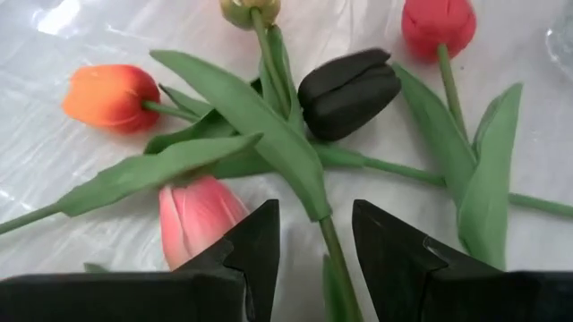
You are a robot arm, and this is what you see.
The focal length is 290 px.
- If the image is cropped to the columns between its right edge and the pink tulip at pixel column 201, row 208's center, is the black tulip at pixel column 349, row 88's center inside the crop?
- Yes.
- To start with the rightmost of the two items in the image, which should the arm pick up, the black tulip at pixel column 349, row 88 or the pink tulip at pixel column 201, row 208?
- The black tulip.
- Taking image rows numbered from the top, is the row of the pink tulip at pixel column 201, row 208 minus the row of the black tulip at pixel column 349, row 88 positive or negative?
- Positive.
